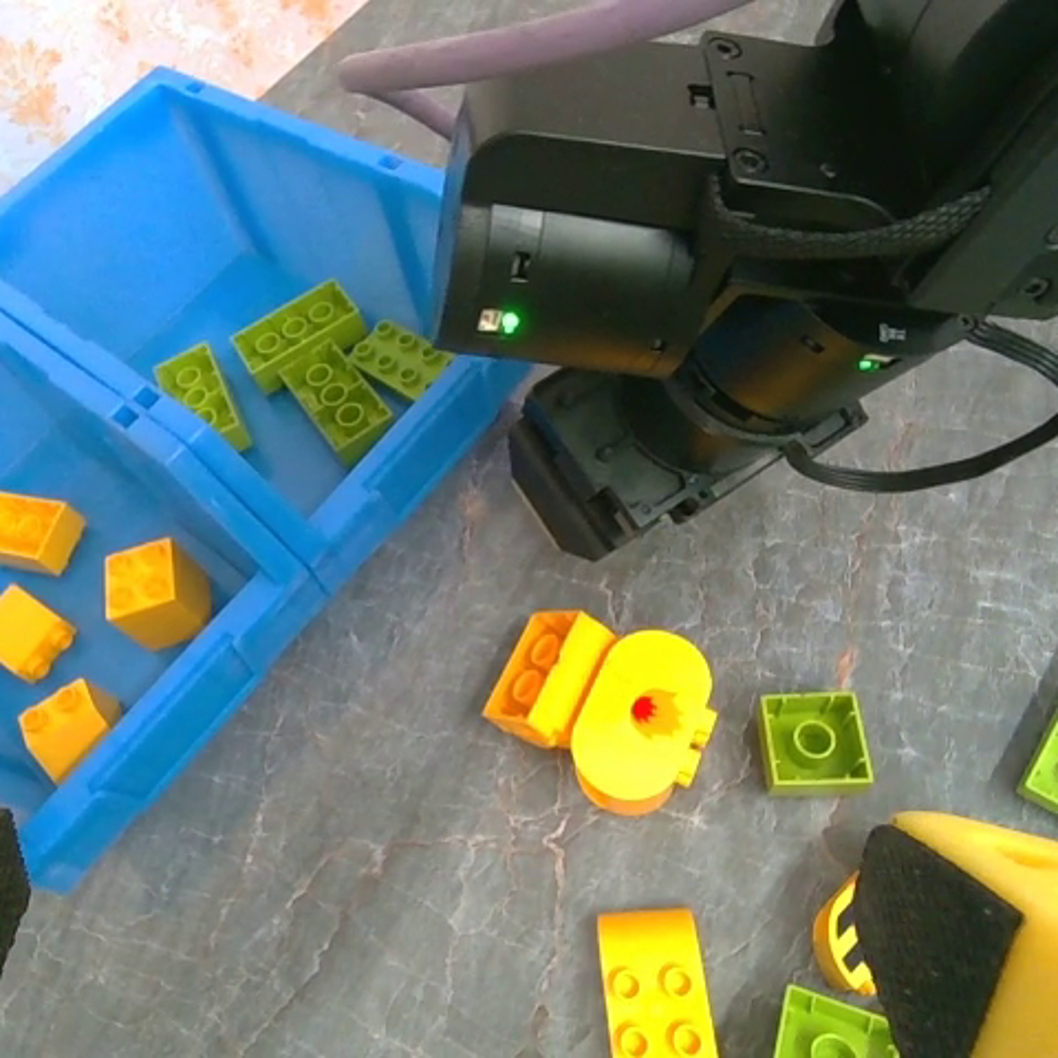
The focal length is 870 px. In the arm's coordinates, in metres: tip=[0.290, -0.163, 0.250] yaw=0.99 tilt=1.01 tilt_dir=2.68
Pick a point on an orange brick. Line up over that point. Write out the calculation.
Orange brick: pixel (541, 675)
Spot straight below the gripper: (585, 990)
Error right in the image ≈ -0.005 m
Error up in the image ≈ 0.104 m
Image right, in the arm's axes = (cos(yaw), sin(yaw)) = (cos(0.99), sin(0.99)) = (0.549, 0.836)
Image up, in the arm's axes = (-sin(yaw), cos(yaw)) = (-0.836, 0.549)
Move = error right × image right + error up × image up = -0.005 × (0.549, 0.836) + 0.104 × (-0.836, 0.549) = (-0.090, 0.053) m
New position = tip + move = (0.290, -0.163) + (-0.090, 0.053) = (0.200, -0.110) m
Length of the move = √((-0.090)² + 0.053²) = 0.104 m
Lined up already (within 0.02 m)? 0.104 ≥ 0.02, so no
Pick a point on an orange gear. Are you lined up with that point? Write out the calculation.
Orange gear: pixel (638, 717)
Spot straight below the gripper: (585, 990)
Error right in the image ≈ 0.028 m
Error up in the image ≈ 0.083 m
Image right, in the arm's axes = (cos(yaw), sin(yaw)) = (cos(0.99), sin(0.99)) = (0.549, 0.836)
Image up, in the arm's axes = (-sin(yaw), cos(yaw)) = (-0.836, 0.549)
Move = error right × image right + error up × image up = 0.028 × (0.549, 0.836) + 0.083 × (-0.836, 0.549) = (-0.054, 0.069) m
New position = tip + move = (0.290, -0.163) + (-0.054, 0.069) = (0.236, -0.094) m
Length of the move = √((-0.054)² + 0.069²) = 0.088 m
Lined up (within 0.02 m)? 0.088 ≥ 0.02, so no
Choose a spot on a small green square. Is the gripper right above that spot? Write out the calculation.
Small green square: pixel (818, 741)
Spot straight below the gripper: (585, 990)
Error right in the image ≈ 0.090 m
Error up in the image ≈ 0.076 m
Image right, in the arm's axes = (cos(yaw), sin(yaw)) = (cos(0.99), sin(0.99)) = (0.549, 0.836)
Image up, in the arm's axes = (-sin(yaw), cos(yaw)) = (-0.836, 0.549)
Move = error right × image right + error up × image up = 0.090 × (0.549, 0.836) + 0.076 × (-0.836, 0.549) = (-0.014, 0.117) m
New position = tip + move = (0.290, -0.163) + (-0.014, 0.117) = (0.276, -0.046) m
Length of the move = √((-0.014)² + 0.117²) = 0.118 m
Lined up (within 0.02 m)? 0.118 ≥ 0.02, so no
